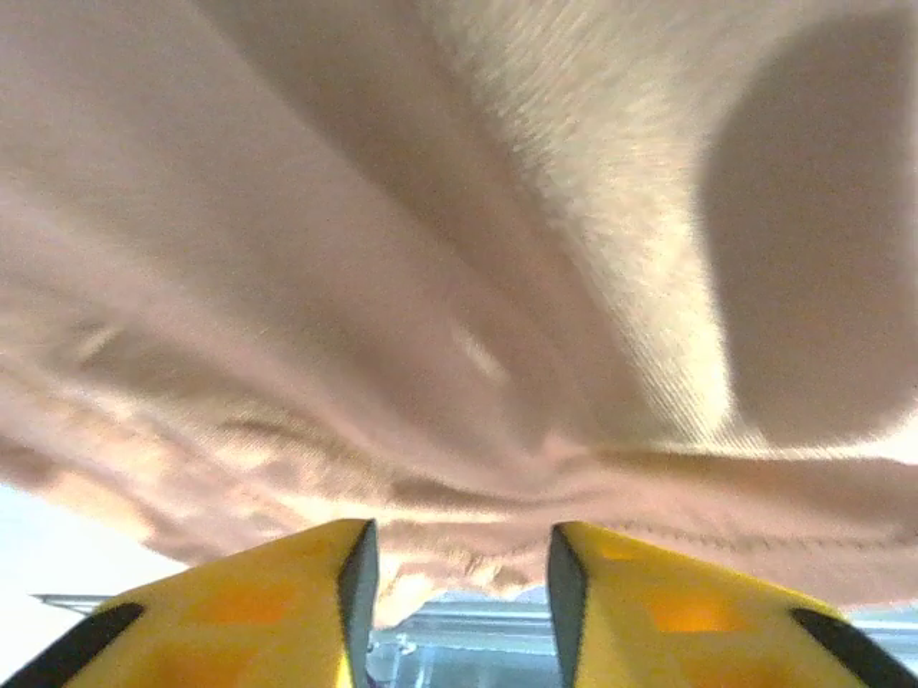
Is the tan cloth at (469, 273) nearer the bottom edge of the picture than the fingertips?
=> no
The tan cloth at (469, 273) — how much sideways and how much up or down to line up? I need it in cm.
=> 0.0 centimetres right and 4.7 centimetres up
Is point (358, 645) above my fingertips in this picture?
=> no
